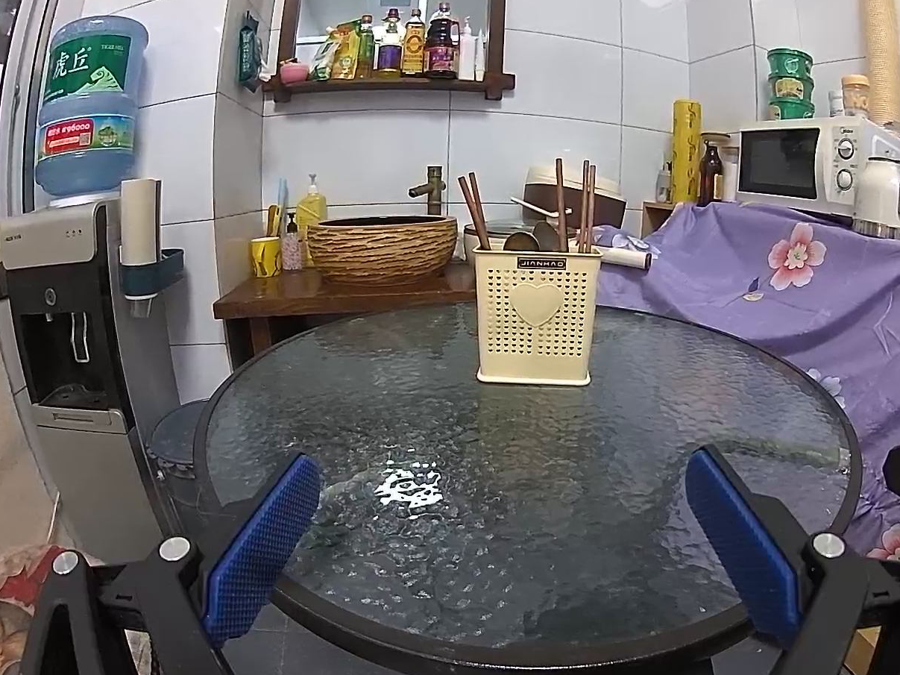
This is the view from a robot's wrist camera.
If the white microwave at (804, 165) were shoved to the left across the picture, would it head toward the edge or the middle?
The middle
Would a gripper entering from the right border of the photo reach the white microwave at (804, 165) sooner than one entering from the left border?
Yes
